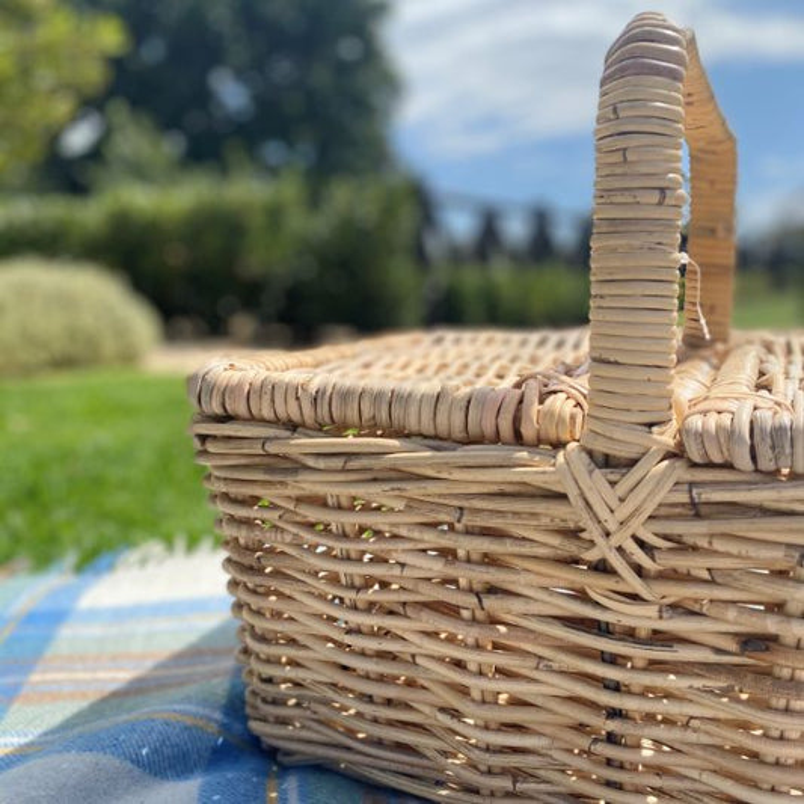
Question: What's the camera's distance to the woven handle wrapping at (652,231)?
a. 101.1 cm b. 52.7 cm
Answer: b

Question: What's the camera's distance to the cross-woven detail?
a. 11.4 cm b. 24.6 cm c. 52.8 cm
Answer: c

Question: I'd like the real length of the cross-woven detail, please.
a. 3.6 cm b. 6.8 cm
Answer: b

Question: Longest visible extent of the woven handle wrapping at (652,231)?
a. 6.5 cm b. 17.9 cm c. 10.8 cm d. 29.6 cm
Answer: b

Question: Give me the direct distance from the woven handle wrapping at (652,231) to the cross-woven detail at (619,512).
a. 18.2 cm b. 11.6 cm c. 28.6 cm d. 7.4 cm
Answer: b

